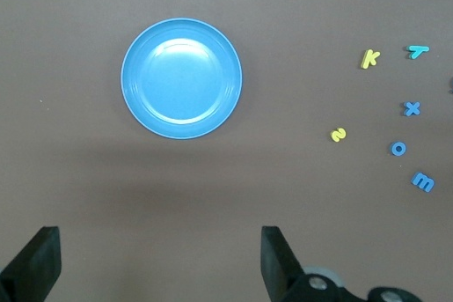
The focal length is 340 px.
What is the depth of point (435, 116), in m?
0.602
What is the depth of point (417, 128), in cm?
60.4
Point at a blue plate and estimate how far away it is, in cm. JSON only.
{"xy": [181, 68], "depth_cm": 57.2}
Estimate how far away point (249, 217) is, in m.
0.613
